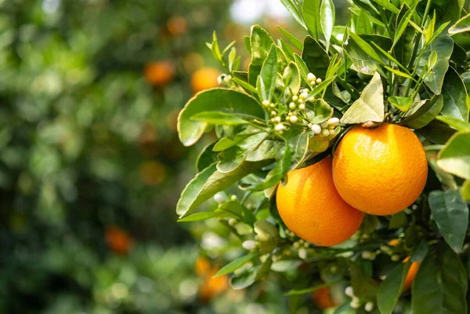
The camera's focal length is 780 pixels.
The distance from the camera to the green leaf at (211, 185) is 0.648 m.
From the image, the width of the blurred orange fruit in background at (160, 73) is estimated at 0.080 m.
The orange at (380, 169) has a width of 0.075 m.
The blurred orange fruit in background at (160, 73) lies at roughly 2.023 m from the camera.
